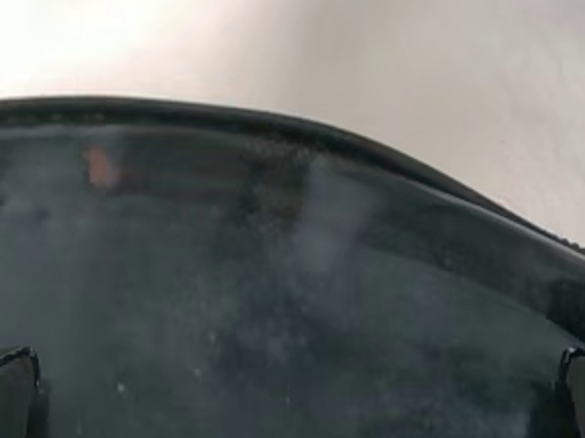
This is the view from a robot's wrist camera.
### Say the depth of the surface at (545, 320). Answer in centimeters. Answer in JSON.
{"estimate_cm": 10.9}

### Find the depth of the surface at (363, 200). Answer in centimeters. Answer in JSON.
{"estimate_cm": 11.8}

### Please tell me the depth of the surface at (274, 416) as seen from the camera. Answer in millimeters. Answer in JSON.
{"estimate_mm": 101}

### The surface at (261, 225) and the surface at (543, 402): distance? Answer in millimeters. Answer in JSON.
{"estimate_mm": 45}

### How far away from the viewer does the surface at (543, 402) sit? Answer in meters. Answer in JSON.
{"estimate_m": 0.103}

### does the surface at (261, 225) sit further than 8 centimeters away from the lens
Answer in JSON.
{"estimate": true}

